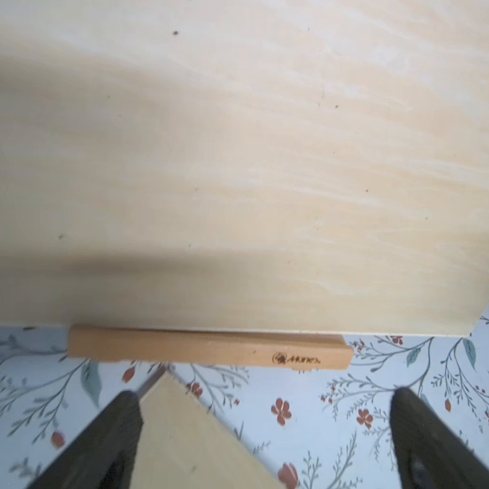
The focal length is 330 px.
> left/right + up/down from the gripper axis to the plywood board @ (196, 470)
4.4 cm to the left; 15.0 cm down
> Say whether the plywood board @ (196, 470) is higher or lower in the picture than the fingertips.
lower
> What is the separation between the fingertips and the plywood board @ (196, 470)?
~16.9 cm
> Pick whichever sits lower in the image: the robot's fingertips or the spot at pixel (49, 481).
the spot at pixel (49, 481)
